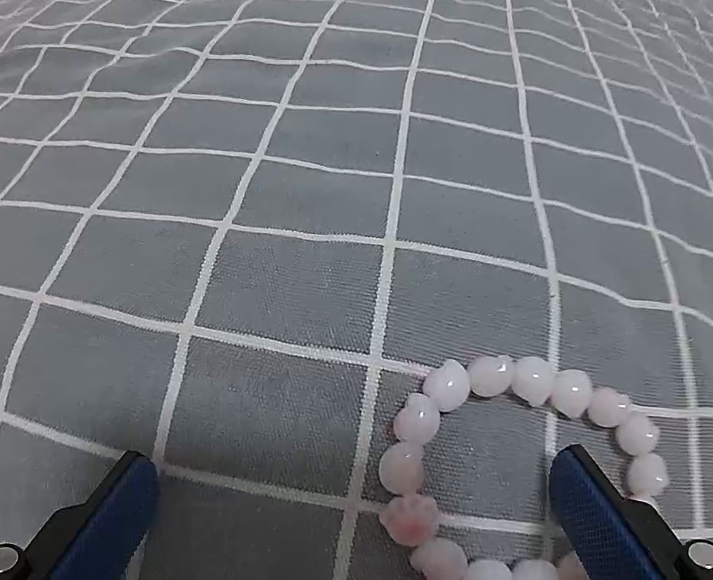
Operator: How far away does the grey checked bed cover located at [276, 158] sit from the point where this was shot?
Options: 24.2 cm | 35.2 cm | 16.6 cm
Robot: 16.6 cm
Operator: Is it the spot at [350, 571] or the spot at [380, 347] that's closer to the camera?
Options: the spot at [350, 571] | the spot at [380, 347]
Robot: the spot at [350, 571]
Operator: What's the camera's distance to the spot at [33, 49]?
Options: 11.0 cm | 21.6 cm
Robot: 21.6 cm
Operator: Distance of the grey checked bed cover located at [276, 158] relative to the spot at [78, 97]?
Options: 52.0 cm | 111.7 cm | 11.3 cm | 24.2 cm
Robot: 11.3 cm
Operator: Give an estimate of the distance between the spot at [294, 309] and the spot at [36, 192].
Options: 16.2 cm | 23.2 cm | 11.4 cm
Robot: 11.4 cm
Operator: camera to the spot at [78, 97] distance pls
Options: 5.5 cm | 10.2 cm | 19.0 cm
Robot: 19.0 cm
